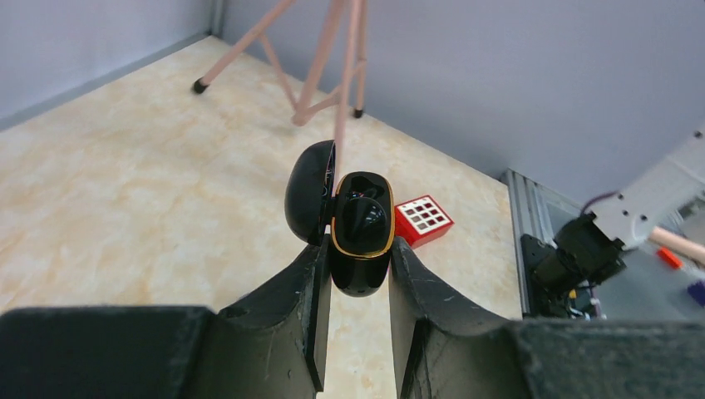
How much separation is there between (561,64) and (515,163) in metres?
0.228

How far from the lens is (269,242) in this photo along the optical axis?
449mm

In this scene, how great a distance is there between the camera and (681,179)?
40.8 centimetres

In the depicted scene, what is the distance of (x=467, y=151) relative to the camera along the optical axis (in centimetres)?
82.6

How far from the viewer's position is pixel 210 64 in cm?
67.1

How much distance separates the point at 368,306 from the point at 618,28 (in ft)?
2.093

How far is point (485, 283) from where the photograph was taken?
546 millimetres

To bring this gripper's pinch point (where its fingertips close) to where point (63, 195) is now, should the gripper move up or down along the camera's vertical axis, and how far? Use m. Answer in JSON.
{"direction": "up", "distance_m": 0.023}

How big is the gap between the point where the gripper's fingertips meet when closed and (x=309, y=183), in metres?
0.040

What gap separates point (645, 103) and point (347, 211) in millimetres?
804

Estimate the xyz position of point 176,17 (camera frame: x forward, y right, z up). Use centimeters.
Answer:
(66.5, -34.0, 34.0)

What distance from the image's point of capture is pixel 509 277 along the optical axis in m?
0.576

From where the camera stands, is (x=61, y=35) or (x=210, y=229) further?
(x=61, y=35)

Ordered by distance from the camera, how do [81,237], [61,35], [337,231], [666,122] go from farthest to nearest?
[666,122], [61,35], [81,237], [337,231]

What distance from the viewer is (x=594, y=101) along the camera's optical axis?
0.697 m

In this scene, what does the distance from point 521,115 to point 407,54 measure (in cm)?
26.9

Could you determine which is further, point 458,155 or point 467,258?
point 458,155

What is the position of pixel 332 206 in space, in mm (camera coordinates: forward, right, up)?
(127, -9, -2)

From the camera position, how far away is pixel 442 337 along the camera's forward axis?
0.047 m

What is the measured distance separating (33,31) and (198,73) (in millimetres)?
230

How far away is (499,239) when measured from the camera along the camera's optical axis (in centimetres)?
63.4

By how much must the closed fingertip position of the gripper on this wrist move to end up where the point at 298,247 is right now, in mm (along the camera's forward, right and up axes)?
(313, -76, -42)

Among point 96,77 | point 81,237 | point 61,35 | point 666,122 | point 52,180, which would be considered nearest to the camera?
point 81,237

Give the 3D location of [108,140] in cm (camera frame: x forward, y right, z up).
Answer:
(46.1, -32.4, 7.7)

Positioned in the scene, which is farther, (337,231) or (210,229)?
(210,229)

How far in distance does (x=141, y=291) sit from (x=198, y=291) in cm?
5.2

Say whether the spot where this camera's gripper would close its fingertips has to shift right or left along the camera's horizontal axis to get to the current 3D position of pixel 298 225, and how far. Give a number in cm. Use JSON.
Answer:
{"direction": "left", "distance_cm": 2.0}
